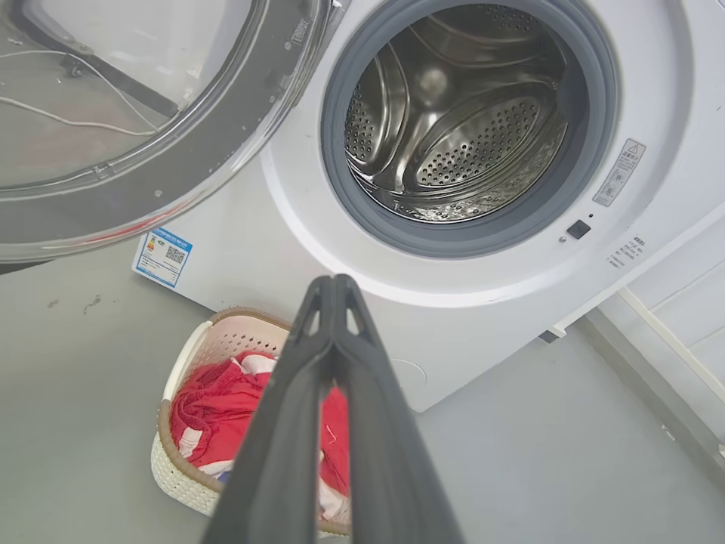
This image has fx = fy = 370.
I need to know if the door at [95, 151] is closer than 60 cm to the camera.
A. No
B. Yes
B
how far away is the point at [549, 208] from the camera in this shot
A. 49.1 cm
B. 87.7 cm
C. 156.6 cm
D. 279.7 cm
A
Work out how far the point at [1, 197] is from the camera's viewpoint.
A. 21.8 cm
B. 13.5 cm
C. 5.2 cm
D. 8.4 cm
A
